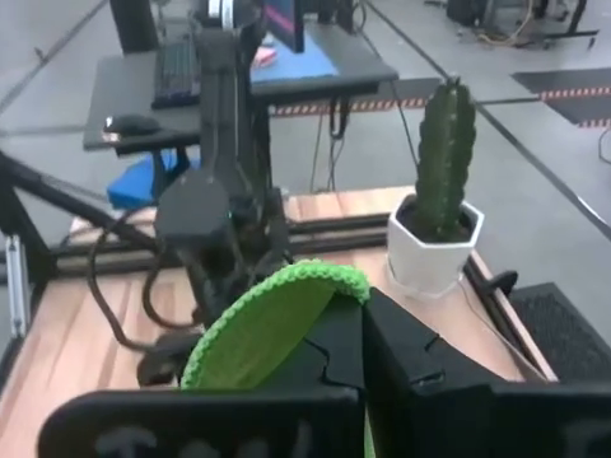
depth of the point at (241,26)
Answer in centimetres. 47 cm.
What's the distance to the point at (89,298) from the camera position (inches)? The point at (89,298) sits about 27 in away.
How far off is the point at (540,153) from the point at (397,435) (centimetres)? They're about 321 cm apart.
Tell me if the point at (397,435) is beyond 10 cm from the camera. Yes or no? no
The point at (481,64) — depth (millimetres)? Its depth is about 3987 mm.
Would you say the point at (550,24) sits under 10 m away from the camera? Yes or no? yes
